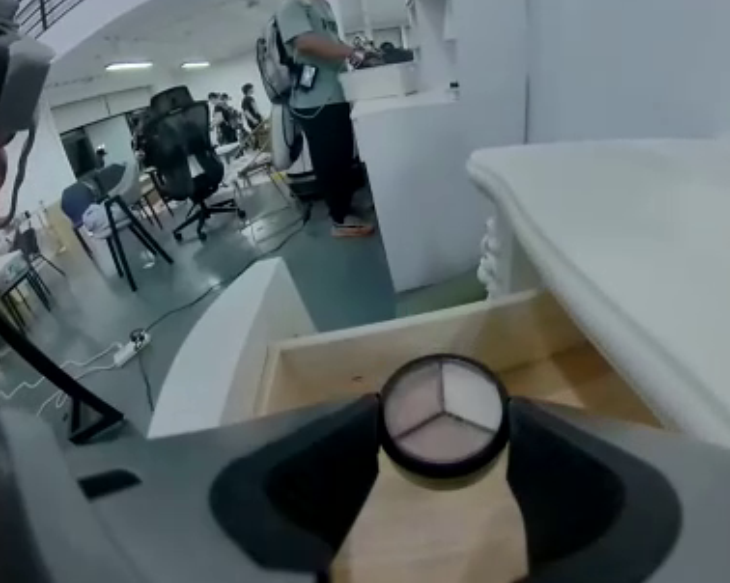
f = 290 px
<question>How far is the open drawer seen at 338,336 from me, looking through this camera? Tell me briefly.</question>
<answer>19.8 cm or so.</answer>
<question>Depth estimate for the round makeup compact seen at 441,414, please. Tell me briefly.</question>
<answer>Estimated at 10.0 cm.</answer>
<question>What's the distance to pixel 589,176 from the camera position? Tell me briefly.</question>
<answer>It's 17.1 cm away.</answer>
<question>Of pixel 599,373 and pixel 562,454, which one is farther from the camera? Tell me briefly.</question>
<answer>Pixel 599,373 lies farther out.</answer>
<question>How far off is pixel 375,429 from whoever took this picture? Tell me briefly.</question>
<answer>It's 10.1 cm away.</answer>
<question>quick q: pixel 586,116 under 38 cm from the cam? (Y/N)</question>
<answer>N</answer>
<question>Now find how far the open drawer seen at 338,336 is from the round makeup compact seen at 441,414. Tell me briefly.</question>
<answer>I'd say 10.8 cm.</answer>
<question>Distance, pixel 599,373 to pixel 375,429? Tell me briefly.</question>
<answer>approx 20.5 cm</answer>
